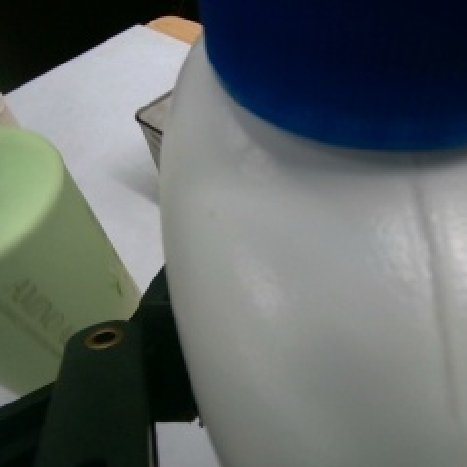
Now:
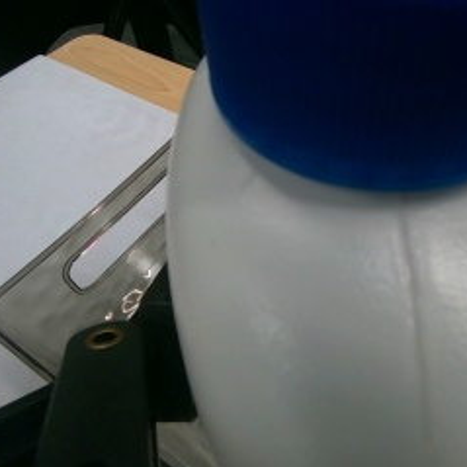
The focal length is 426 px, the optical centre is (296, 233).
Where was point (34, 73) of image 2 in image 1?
[135, 36]
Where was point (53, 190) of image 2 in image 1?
[151, 100]
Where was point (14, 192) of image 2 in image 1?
[127, 100]
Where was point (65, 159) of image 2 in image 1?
[158, 84]
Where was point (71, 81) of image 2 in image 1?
[160, 40]
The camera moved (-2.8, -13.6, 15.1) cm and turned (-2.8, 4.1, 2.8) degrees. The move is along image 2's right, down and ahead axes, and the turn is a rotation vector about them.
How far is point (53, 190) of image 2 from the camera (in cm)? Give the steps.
Same point in image 1: (151, 100)
Lens distortion: small
Corrected for the turn = (151, 100) rotated by (2.8, -4.1, -2.8) degrees = (106, 81)
Disparity in y = 81 − 190 = -109 px
Pixels from centre = 81 − 233 = -152 px
Depth = (focal length × move down − pixels from centre × move ahead) / disparity = (426 × (-13.6) − (-152) × 15.1) / (-109) = (-5793.6 − (-2295.2)) / (-109) = -3498.4 / (-109) = 32.1 cm
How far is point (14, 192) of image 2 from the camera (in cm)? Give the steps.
Same point in image 1: (127, 100)
Lens distortion: small
Corrected for the turn = (127, 100) rotated by (2.8, -4.1, -2.8) degrees = (80, 82)
Disparity in y = 82 − 192 = -110 px
Pixels from centre = 82 − 233 = -151 px
Depth = (focal length × move down − pixels from centre × move ahead) / disparity = (426 × (-13.6) − (-151) × 15.1) / (-110) = (-5793.6 − (-2280.1)) / (-110) = -3513.5 / (-110) = 31.9 cm
